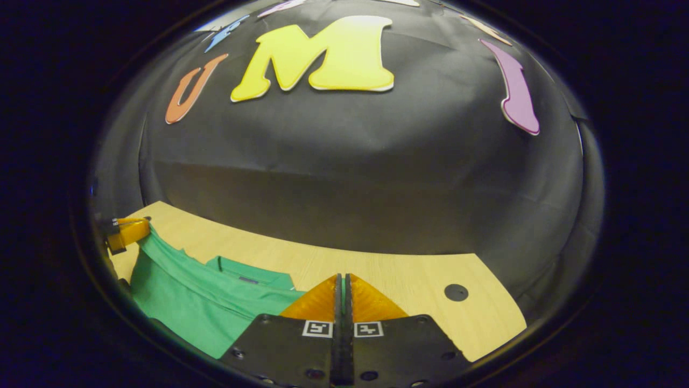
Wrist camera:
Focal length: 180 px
what depth is the point at [334, 270] at
Give it in cm. Digits only.
28.7
what depth is the point at [238, 235] at
Give it in cm. Digits only.
33.7
what depth is the point at [412, 311] at
Give it in cm. Digits only.
19.4
what depth is the point at [381, 105] at
Give it in cm. Digits only.
23.6
what depth is the point at [253, 185] at
Give it in cm. Digits only.
30.2
